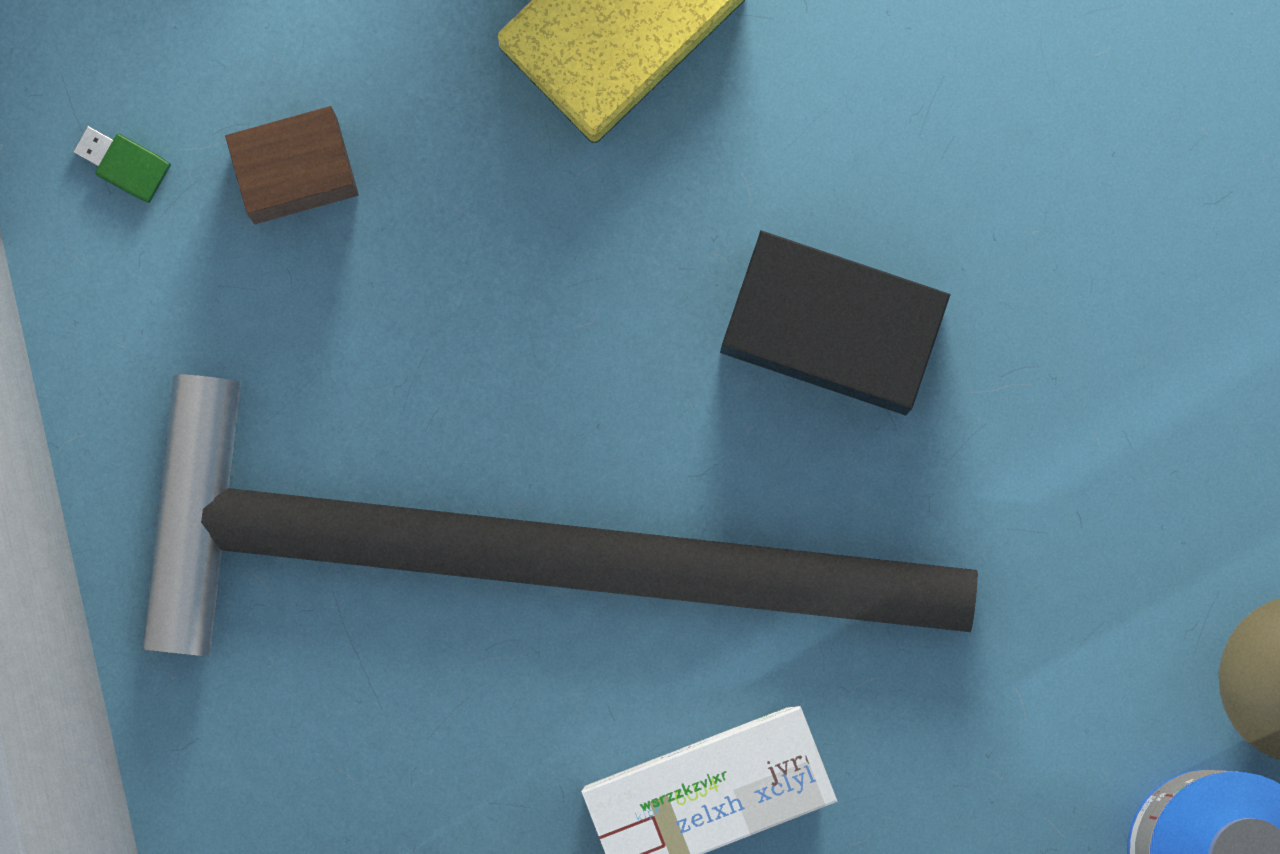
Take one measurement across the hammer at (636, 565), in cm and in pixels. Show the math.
Real size ≈ 32.5 cm
Opposite edges: (158, 511), (975, 604)
Size in the image = √((975 − 158)² + (604 − 511)²) = 822 px
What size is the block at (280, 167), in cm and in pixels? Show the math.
Real size ≈ 4.4 cm
Opposite edges: (237, 180), (346, 150)
Size in the image = √((346 − 237)² + (180 − 150)²) = 113 px
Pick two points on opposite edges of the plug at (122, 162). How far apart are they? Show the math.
Real size ≈ 3.7 cm
Opposite edges: (80, 139), (160, 183)
Size in the image = √((160 − 80)² + (183 − 139)²) = 91 px
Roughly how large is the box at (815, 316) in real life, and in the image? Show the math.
Real size ≈ 7.8 cm
Opposite edges: (740, 291), (929, 355)
Size in the image = √((929 − 740)² + (355 − 291)²) = 200 px
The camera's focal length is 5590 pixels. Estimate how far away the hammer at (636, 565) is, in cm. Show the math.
Distance = focal length × real size ÷ size in the image = 5590 × 32.5 ÷ 822 = 221.0 cm
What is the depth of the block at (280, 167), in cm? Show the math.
Distance = focal length × real size ÷ size in the image = 5590 × 4.4 ÷ 113 = 217.7 cm
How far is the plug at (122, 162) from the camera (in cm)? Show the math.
Distance = focal length × real size ÷ size in the image = 5590 × 3.7 ÷ 91 = 227.3 cm
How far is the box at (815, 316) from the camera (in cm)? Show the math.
Distance = focal length × real size ÷ size in the image = 5590 × 7.8 ÷ 200 = 218.0 cm
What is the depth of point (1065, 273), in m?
2.242
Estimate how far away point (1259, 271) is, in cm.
224.2
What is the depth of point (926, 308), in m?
2.187
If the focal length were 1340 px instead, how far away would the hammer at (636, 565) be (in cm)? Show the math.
Distance = focal length × real size ÷ size in the image = 1340 × 32.5 ÷ 822 = 53.0 cm
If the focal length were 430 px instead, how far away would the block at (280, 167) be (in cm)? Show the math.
Distance = focal length × real size ÷ size in the image = 430 × 4.4 ÷ 113 = 16.7 cm
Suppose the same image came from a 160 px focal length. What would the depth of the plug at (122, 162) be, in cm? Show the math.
Distance = focal length × real size ÷ size in the image = 160 × 3.7 ÷ 91 = 6.5 cm
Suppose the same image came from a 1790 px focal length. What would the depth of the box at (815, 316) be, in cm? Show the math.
Distance = focal length × real size ÷ size in the image = 1790 × 7.8 ÷ 200 = 69.8 cm
